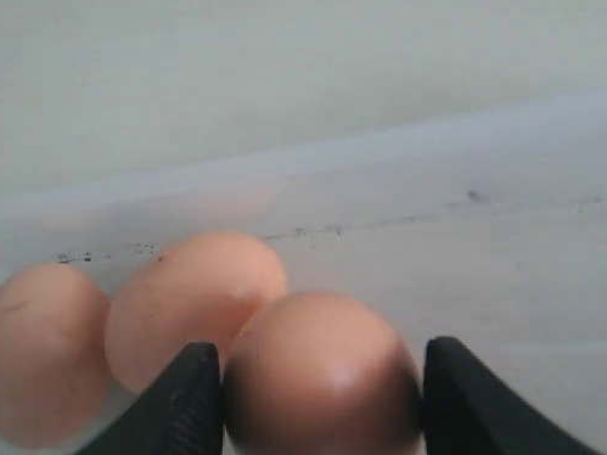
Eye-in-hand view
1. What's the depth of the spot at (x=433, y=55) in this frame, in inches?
Roughly 7.4 inches
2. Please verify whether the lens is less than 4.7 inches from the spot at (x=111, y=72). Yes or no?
No
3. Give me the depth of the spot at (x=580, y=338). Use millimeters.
Roughly 161 millimeters
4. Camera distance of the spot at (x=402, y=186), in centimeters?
Roughly 18.5 centimeters
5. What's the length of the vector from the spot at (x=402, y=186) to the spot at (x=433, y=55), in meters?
Roughly 0.043 meters
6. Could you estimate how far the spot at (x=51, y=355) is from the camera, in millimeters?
Roughly 178 millimeters
